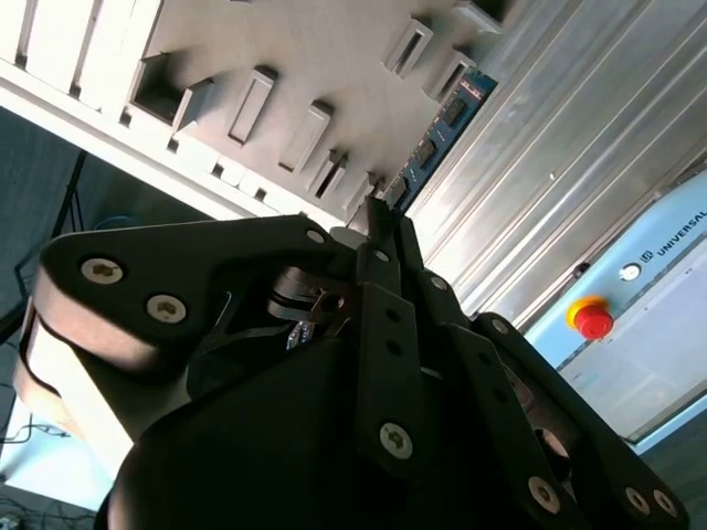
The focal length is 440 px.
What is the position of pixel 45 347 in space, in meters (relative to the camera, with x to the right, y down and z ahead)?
(-0.054, 0.015, 0.076)

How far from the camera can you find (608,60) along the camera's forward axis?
12.30 inches

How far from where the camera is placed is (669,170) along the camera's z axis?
35.5 cm

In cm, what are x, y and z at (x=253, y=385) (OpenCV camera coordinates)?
(-1.6, 2.0, 7.2)

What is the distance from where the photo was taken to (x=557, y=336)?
392 millimetres

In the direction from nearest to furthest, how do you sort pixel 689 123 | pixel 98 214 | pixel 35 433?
pixel 689 123
pixel 98 214
pixel 35 433

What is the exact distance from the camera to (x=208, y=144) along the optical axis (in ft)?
1.13

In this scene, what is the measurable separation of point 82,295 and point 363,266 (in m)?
0.07

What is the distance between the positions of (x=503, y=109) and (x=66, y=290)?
33.0cm

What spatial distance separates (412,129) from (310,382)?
290 millimetres

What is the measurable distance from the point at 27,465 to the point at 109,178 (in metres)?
1.26

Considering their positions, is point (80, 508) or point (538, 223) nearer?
point (538, 223)

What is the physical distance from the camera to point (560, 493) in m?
0.07

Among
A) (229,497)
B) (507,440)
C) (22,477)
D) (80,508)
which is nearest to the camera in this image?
(229,497)

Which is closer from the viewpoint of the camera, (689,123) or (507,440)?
(507,440)

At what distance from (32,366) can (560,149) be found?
36.5 centimetres

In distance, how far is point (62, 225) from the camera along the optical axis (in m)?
1.12

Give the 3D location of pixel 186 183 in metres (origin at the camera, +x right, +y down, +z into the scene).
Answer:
(-0.141, -0.066, 0.369)

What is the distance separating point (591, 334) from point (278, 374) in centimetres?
36.2

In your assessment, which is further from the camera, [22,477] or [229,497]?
[22,477]

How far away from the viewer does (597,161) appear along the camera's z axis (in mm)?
352

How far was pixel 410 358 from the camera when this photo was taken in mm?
87

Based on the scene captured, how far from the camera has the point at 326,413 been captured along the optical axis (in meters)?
0.07
